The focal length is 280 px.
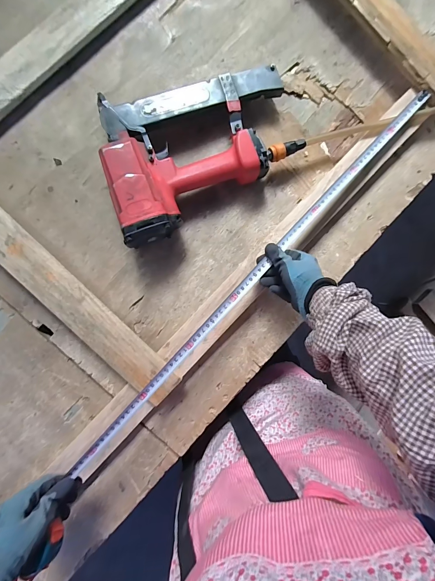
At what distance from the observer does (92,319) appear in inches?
17.56

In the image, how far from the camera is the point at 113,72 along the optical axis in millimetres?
478

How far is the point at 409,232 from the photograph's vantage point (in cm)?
111.5

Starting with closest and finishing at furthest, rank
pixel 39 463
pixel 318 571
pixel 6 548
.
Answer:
1. pixel 318 571
2. pixel 6 548
3. pixel 39 463

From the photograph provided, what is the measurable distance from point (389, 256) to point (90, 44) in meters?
1.133

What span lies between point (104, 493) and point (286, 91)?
2.491ft

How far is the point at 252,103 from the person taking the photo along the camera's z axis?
485 mm

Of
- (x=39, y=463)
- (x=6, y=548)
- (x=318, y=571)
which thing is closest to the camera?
(x=318, y=571)

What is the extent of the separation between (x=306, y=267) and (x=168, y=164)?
0.267 metres

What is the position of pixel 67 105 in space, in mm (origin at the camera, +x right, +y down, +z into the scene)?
(-251, -309, 473)

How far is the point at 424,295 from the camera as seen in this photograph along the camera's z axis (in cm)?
110.7

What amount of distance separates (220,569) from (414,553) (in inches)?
5.01

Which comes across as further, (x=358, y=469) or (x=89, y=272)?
(x=89, y=272)

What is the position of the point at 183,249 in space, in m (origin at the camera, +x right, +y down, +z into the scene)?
(-0.059, -0.071, 0.492)

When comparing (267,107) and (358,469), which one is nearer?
(358,469)

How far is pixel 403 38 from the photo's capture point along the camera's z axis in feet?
1.566

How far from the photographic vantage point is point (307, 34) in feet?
1.661

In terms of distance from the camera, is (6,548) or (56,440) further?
(56,440)

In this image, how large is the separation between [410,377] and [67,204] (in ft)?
1.716

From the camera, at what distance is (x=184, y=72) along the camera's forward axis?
19.30 inches

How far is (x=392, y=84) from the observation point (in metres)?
0.520

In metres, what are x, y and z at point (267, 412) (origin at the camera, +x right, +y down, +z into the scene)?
(0.089, 0.219, 0.505)

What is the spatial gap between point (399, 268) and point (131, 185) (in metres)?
1.126
